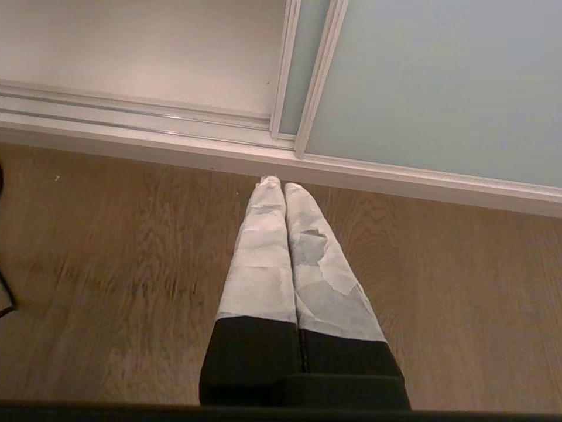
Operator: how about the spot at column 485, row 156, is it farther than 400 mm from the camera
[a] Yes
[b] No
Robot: a
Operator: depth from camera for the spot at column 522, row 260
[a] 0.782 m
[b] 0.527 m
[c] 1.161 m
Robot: a
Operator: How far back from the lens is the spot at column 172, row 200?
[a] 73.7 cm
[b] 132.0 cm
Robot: a
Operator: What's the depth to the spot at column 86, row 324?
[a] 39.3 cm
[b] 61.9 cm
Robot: b
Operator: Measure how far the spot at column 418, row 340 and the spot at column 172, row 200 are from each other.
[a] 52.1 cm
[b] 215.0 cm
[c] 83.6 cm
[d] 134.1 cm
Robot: a
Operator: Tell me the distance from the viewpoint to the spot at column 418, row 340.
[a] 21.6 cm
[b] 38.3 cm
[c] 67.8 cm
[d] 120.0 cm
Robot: c
